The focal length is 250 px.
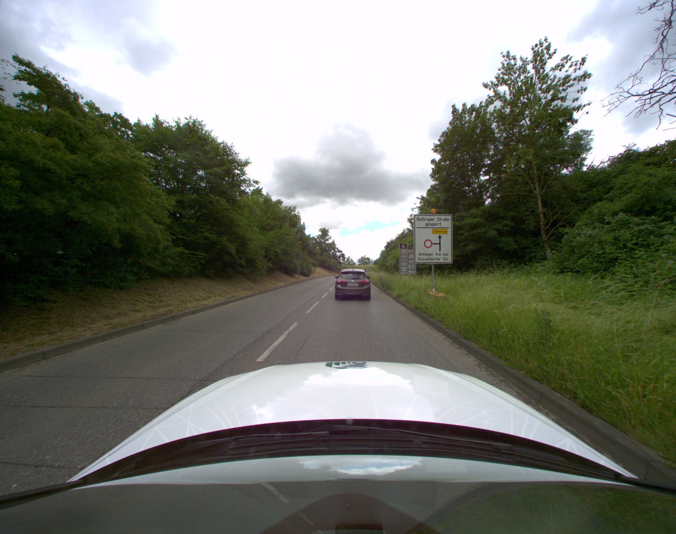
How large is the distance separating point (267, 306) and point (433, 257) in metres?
7.03

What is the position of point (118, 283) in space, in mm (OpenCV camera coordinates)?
(-7694, 613, 8665)

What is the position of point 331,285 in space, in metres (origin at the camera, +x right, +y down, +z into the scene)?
(-1.00, 1.81, 23.33)

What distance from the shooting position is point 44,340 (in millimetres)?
4790

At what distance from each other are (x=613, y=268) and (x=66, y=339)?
1511 centimetres

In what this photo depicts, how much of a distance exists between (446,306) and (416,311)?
1817 millimetres

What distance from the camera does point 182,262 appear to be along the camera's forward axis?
12135 mm

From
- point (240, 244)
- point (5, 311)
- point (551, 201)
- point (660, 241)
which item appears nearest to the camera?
point (5, 311)

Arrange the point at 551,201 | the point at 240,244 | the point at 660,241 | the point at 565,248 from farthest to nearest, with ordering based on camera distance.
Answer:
the point at 551,201, the point at 240,244, the point at 565,248, the point at 660,241

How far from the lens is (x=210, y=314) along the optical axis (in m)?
8.31

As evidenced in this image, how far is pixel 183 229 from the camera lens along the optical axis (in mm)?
12880

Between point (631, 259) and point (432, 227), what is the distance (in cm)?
678

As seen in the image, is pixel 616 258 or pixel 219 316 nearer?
pixel 219 316

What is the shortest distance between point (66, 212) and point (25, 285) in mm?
2612

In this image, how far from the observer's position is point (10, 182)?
4.28 meters

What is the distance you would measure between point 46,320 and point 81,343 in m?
2.25

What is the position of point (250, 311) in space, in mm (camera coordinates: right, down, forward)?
(-3311, 1608, 9042)

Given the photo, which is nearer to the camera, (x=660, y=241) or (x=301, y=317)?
(x=301, y=317)

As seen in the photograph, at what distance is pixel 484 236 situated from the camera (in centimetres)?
1801

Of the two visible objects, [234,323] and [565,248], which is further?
[565,248]

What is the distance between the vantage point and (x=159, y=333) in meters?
5.98

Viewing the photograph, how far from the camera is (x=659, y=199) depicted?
941cm

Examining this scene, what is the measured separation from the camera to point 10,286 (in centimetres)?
568
